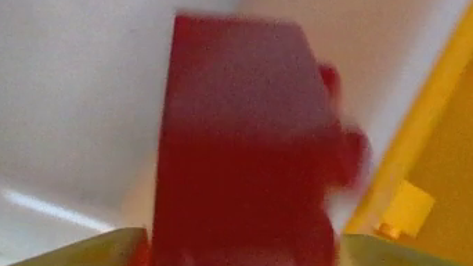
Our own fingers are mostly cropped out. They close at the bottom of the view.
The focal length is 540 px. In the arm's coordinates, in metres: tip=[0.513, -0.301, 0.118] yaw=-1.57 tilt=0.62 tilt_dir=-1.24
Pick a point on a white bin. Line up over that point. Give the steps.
White bin: pixel (2, 7)
Going straight down, the gripper lands at: (242, 259)
Offset right in the picture ~ -0.019 m
Offset up in the picture ~ 0.032 m
Picture right, in the arm's axes = (cos(yaw), sin(yaw)) = (cos(-1.57), sin(-1.57)) = (0.001, -1.000)
Picture up, in the arm's axes = (-sin(yaw), cos(yaw)) = (1.000, 0.001)
Move = offset right * picture right + offset up * picture up = -0.019 * (0.001, -1.000) + 0.032 * (1.000, 0.001) = (0.032, 0.019) m
Goal = tip + move = (0.513, -0.301) + (0.032, 0.019) = (0.545, -0.282) m
Length of the move = sqrt(0.032**2 + 0.019**2) = 0.037 m
Lined up already (within 0.02 m)? 0.037 >= 0.02, so no
